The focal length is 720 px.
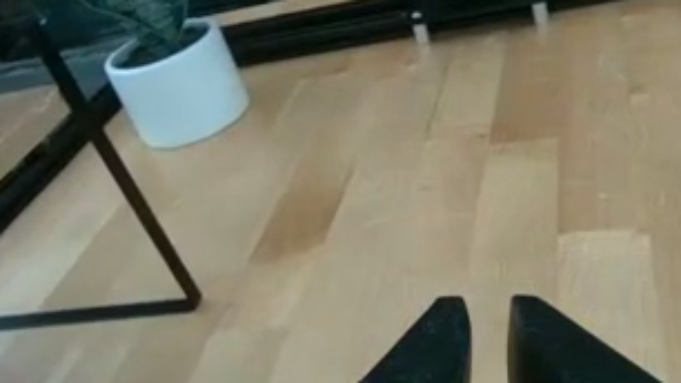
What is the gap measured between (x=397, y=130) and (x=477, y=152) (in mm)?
82

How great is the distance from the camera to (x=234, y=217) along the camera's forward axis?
523mm

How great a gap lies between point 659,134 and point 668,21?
177mm

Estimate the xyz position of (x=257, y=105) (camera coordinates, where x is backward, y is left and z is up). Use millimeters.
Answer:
(-678, 74, 78)

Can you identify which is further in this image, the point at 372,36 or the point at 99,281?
the point at 372,36

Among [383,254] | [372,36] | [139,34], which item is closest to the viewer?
[383,254]

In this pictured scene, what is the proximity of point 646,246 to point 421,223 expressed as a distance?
0.136 metres

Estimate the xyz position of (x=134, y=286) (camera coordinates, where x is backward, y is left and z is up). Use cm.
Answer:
(-48.9, 13.3, -6.2)

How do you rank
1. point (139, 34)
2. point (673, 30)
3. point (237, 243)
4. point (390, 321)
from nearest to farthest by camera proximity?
point (390, 321) → point (237, 243) → point (673, 30) → point (139, 34)

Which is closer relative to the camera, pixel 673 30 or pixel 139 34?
pixel 673 30

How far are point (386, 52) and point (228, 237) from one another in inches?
10.78

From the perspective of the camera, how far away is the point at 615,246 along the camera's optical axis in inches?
14.42

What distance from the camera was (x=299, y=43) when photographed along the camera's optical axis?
748mm

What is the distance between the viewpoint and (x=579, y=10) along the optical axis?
635 mm

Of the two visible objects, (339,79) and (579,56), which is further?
(339,79)

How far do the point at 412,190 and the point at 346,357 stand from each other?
14.5 cm

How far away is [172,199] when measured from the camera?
1.891 feet

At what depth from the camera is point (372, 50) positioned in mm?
702

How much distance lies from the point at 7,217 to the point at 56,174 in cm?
6.8

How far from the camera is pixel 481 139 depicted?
1.649 feet

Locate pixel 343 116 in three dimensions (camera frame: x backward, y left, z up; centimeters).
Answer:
(-60.0, -0.4, 6.1)

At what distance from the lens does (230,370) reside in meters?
0.387

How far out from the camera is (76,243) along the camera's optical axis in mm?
563
